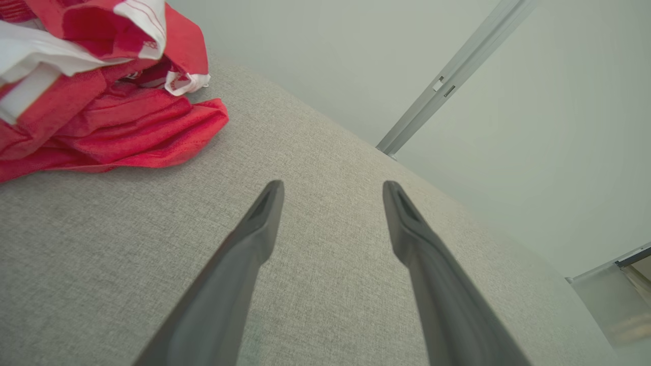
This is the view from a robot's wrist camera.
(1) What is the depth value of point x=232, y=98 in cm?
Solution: The camera sees point x=232, y=98 at a depth of 30.5 centimetres.
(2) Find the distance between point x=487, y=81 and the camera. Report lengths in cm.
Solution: The estimated depth of point x=487, y=81 from the camera is 62.8 centimetres.
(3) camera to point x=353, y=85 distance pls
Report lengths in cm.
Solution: Measured from the camera, point x=353, y=85 is 67.3 centimetres away.
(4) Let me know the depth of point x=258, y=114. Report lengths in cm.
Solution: From the lens, point x=258, y=114 is about 31.0 centimetres away.
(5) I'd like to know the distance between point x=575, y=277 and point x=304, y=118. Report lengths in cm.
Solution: The direct distance between point x=575, y=277 and point x=304, y=118 works out to 131.2 centimetres.
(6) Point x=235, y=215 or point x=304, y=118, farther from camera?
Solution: Measured from the camera, the farther of point x=235, y=215 and point x=304, y=118 is point x=304, y=118.
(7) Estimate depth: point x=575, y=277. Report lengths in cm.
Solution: The distance between the camera and point x=575, y=277 comes out to 95.9 centimetres.
